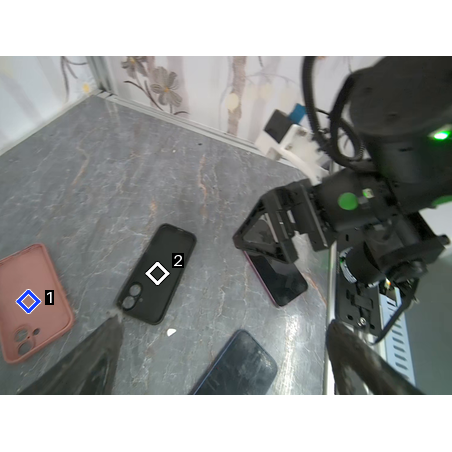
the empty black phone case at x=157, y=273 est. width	0.079 m.
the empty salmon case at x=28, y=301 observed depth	0.292 m.
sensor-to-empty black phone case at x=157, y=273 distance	0.338 m.
